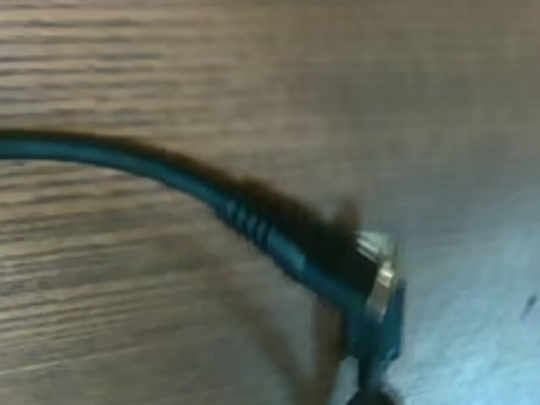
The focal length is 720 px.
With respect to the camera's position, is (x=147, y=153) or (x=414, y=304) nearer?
(x=147, y=153)

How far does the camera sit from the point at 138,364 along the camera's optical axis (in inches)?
6.33

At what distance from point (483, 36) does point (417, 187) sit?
0.040m

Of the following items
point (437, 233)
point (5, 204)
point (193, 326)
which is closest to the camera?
point (5, 204)

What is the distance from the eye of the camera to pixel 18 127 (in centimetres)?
14.1

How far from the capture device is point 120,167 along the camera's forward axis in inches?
5.85

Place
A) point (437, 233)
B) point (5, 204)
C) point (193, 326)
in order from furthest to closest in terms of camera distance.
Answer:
point (437, 233) → point (193, 326) → point (5, 204)

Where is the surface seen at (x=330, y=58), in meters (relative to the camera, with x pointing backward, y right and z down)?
(-0.163, 0.014, -0.032)

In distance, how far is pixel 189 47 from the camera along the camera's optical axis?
15.0cm

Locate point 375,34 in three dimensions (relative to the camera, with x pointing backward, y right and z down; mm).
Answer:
(-165, 24, -38)

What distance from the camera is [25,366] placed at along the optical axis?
151 millimetres

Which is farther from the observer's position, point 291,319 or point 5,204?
point 291,319

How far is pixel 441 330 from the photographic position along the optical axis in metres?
0.192

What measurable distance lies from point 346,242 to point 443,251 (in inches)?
1.18

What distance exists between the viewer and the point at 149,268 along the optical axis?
0.157 m

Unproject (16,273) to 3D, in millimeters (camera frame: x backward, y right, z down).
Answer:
(-147, -51, 14)

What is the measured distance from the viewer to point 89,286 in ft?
0.502

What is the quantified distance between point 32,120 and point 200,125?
3.3cm

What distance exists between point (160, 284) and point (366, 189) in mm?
54

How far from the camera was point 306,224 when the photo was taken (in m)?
0.168

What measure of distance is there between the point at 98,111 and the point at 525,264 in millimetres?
123

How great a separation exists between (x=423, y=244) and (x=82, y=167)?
0.285 ft

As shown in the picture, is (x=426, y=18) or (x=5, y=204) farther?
(x=426, y=18)
